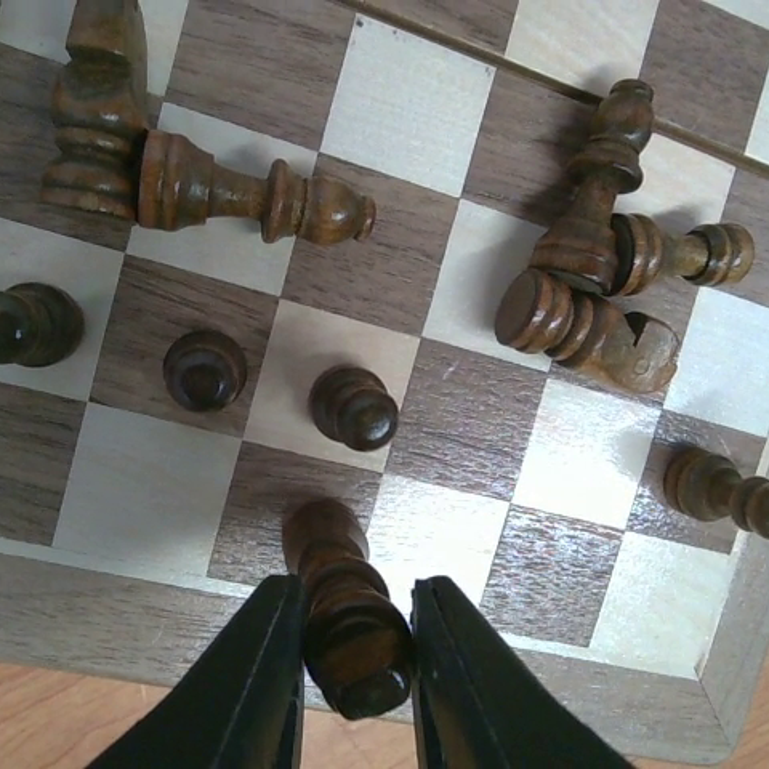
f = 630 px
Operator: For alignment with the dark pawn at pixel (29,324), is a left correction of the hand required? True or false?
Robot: True
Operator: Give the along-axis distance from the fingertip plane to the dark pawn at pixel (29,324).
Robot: 0.018m
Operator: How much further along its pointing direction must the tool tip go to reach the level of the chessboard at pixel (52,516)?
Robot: 0.028m
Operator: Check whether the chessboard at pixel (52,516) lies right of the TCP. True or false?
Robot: False
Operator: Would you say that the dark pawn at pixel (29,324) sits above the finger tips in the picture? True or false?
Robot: True
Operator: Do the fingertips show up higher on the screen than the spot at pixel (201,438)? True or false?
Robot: False
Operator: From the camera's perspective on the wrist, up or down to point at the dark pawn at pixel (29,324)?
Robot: Up
